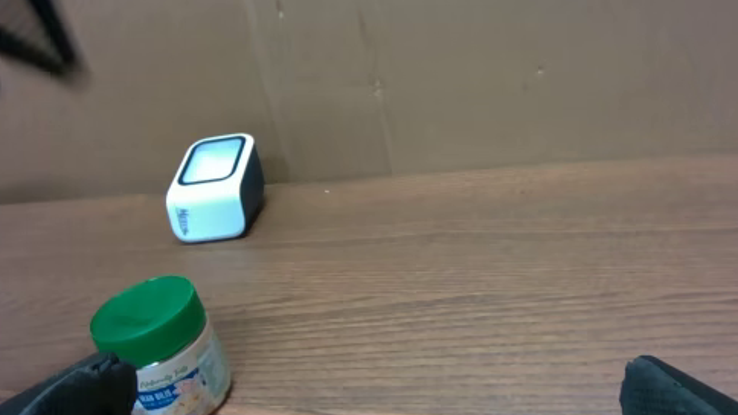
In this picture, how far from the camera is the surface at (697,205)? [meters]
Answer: 0.454
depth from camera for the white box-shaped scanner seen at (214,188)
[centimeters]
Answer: 56.0
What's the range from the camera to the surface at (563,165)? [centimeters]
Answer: 58.6
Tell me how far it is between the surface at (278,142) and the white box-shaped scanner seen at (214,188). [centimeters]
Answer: 14.6
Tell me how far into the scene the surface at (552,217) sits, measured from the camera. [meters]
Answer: 0.484
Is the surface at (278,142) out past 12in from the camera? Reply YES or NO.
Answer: YES
